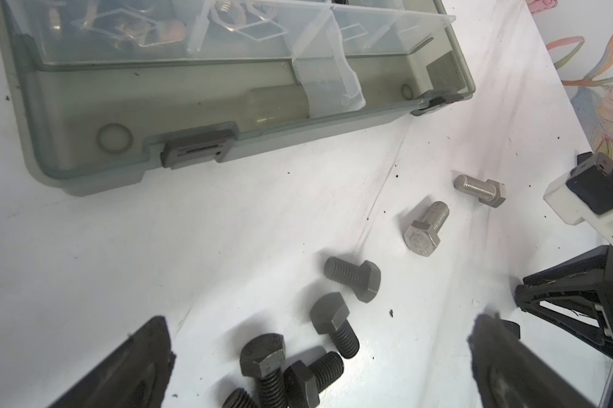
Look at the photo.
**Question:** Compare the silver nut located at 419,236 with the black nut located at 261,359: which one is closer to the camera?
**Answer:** The black nut is the nearer one.

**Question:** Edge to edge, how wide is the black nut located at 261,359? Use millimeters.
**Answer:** I'd estimate 22 mm.

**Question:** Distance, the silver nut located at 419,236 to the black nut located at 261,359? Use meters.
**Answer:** Straight line: 0.139 m.

